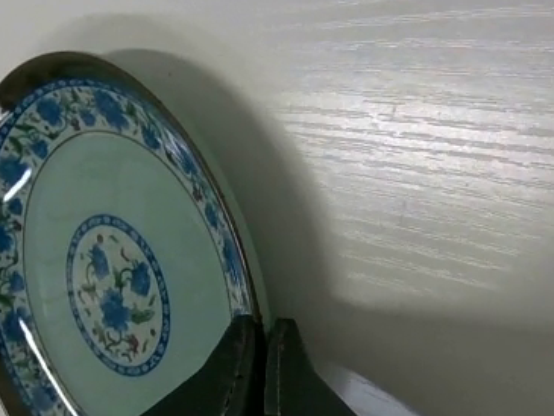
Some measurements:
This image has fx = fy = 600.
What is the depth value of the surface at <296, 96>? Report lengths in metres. about 0.141 m
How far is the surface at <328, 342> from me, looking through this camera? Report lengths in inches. about 5.7 in
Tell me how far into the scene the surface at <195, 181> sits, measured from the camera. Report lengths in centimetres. about 15.6 cm
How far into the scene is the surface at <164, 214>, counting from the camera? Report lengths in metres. about 0.169 m
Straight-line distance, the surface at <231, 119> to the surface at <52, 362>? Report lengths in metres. about 0.126 m
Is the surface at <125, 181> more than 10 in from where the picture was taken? nope
